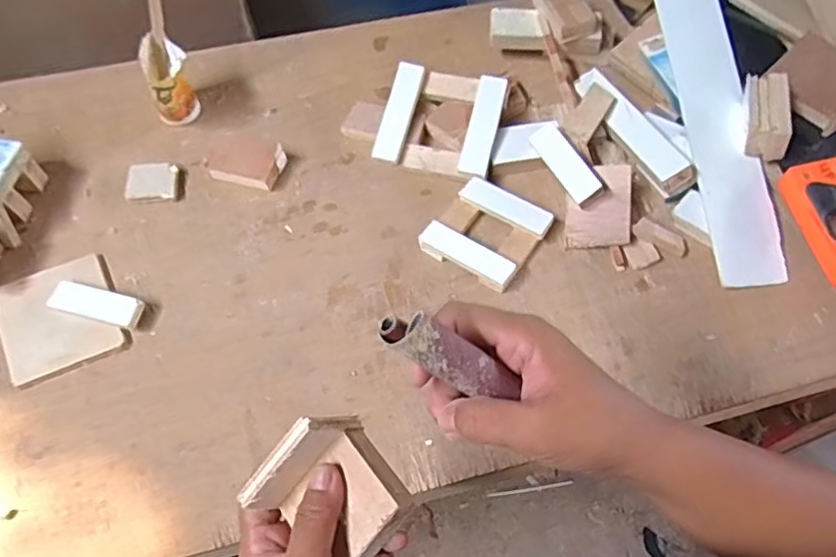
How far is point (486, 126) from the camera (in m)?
0.602
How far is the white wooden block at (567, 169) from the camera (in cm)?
58.0
